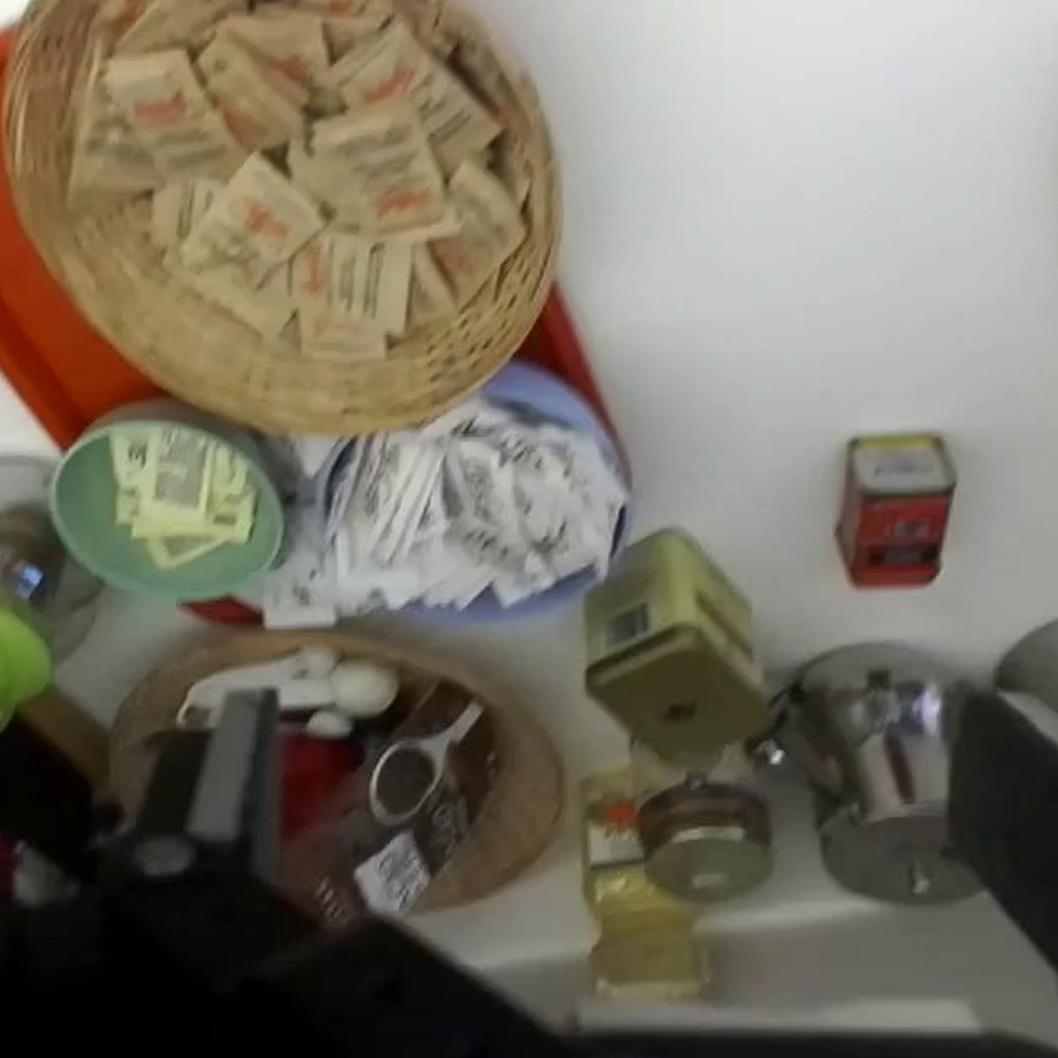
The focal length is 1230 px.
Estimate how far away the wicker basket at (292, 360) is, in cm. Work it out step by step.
Physical size ~ 23.4 cm
Edge pixels: (20, 218), (561, 218)
Size in pixels = 561 - 20 = 541 px
Depth = focal length * physical size / size in pixels = 1230 * 23.4 / 541 = 53.2 cm
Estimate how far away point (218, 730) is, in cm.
14.7
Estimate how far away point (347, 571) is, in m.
0.63
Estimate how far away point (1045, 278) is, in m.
0.56
